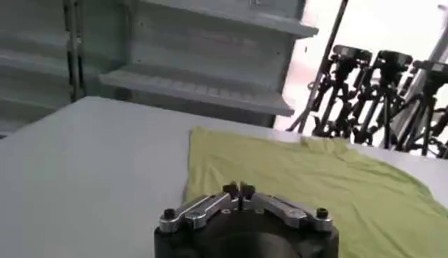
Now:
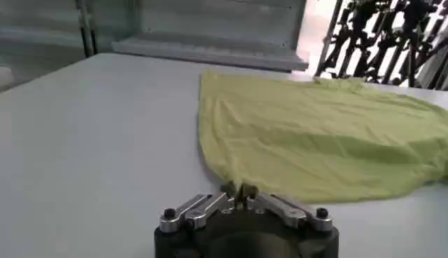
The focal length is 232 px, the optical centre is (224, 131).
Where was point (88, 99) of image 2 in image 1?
[68, 164]
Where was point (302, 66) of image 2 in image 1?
[288, 113]
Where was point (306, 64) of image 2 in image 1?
[293, 110]
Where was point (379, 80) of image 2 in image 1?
[358, 128]
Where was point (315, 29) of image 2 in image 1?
[300, 74]
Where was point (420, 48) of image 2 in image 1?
[394, 100]
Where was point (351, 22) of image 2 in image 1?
[333, 73]
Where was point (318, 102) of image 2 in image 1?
[305, 170]
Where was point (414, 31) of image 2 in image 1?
[389, 86]
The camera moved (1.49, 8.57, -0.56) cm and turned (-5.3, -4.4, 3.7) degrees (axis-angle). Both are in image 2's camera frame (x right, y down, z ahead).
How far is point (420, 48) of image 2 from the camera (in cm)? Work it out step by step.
In image 1: (394, 100)
Lens distortion: small
Corrected for the turn = (394, 100) rotated by (5.3, 4.4, -3.7) degrees = (424, 63)
Shift in y = 63 - 48 = 15 px
Pixels from centre = 63 - 131 = -68 px
Depth = (focal length * move down - pixels from centre * move ahead) / shift = (232 * 8.57 - (-68) * (-0.56)) / 15 = (1988.24 - 38.08) / 15 = 1950.16 / 15 = 130.0 cm
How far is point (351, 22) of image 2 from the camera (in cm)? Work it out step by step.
In image 1: (333, 73)
Lens distortion: small
Corrected for the turn = (333, 73) rotated by (5.3, 4.4, -3.7) degrees = (354, 39)
Shift in y = 39 - 22 = 17 px
Pixels from centre = 39 - 131 = -92 px
Depth = (focal length * move down - pixels from centre * move ahead) / shift = (232 * 8.57 - (-92) * (-0.56)) / 17 = (1988.24 - 51.52) / 17 = 1936.72 / 17 = 113.9 cm
